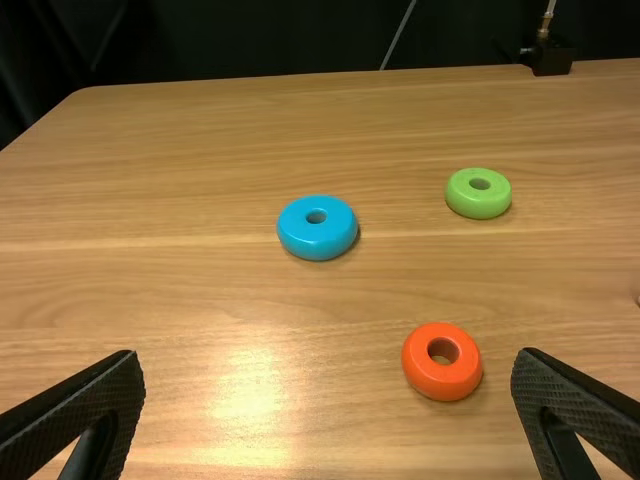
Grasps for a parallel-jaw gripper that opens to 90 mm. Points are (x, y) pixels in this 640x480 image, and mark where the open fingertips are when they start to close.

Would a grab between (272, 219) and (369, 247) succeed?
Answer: Yes

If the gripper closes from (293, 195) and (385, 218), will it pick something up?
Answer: No

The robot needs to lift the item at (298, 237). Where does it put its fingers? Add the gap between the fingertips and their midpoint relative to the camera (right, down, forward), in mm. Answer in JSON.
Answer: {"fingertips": [[265, 238], [370, 228]], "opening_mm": 83, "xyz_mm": [-4, -4, 308]}

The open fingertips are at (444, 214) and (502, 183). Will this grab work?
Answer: Yes

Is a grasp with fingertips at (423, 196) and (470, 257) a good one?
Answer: No

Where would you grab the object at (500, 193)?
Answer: [[432, 190], [523, 208]]

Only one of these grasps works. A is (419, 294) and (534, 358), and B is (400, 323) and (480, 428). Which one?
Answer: B

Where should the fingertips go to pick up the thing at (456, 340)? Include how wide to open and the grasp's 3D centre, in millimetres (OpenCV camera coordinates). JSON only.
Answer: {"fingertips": [[384, 349], [499, 390]], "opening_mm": 65, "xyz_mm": [65, 73, 219]}

